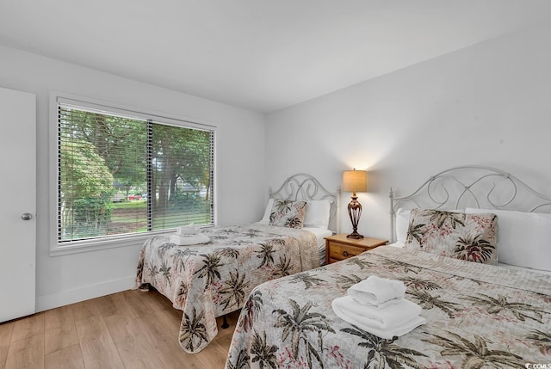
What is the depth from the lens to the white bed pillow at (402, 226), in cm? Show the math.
Edges: (404, 208), (399, 243)
Actual size across the line of sight ~ 33.4 cm
Apparent size = sqrt((404 - 399)**2 + (243 - 208)**2) = 35 px
Focal length ~ 260 px
Depth = focal length * actual size / apparent size = 260 * 33.4 / 35 = 248.1 cm
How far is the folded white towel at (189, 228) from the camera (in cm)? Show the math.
Edges: (176, 231), (199, 228)
Actual size across the line of sight ~ 23.6 cm
Apparent size = sqrt((199 - 176)**2 + (231 - 228)**2) = 23 px
Depth = focal length * actual size / apparent size = 260 * 23.6 / 23 = 266.8 cm
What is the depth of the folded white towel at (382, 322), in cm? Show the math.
Edges: (335, 314), (425, 319)
Actual size across the line of sight ~ 34.7 cm
Apparent size = sqrt((425 - 335)**2 + (319 - 314)**2) = 90 px
Depth = focal length * actual size / apparent size = 260 * 34.7 / 90 = 100.2 cm
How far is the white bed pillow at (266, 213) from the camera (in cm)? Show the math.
Edges: (274, 199), (263, 223)
Actual size across the line of sight ~ 39.5 cm
Apparent size = sqrt((274 - 263)**2 + (223 - 199)**2) = 26 px
Depth = focal length * actual size / apparent size = 260 * 39.5 / 26 = 395.0 cm
